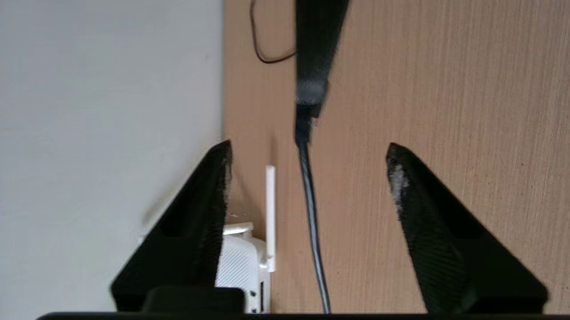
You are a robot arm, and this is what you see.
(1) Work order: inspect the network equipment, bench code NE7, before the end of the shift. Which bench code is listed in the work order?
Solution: NE7
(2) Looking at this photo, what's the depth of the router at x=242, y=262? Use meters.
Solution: 0.473
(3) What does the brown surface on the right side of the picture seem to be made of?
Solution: It seems to be made of wood or a wood-look laminate.
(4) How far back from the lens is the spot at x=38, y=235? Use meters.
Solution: 0.330
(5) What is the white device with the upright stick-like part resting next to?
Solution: It is next to the pale wall or panel on the left.
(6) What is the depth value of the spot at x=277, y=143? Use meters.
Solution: 0.455
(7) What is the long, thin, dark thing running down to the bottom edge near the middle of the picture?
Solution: A black cable
